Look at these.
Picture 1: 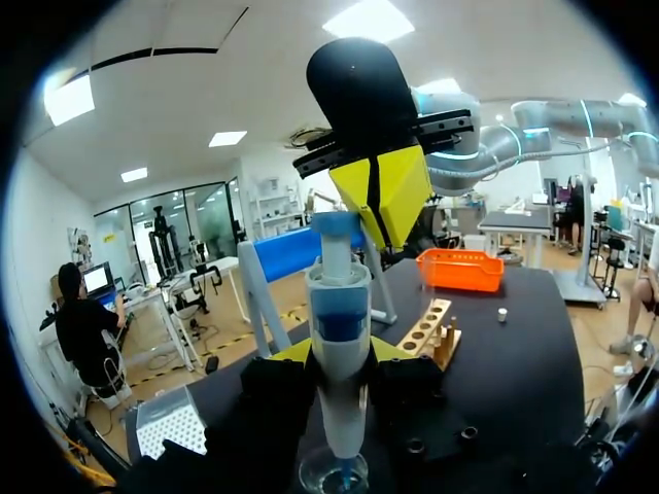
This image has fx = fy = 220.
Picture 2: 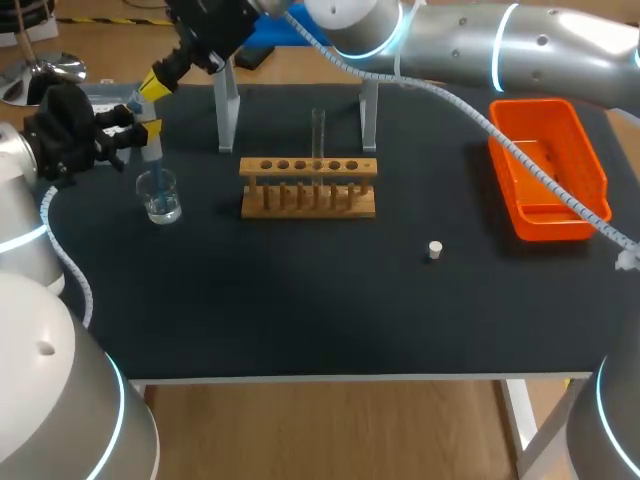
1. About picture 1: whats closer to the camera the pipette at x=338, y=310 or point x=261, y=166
the pipette at x=338, y=310
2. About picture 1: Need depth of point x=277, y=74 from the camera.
5.5 feet
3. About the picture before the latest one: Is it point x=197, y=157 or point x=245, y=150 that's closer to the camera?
point x=197, y=157
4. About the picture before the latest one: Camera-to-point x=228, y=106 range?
6.8 feet
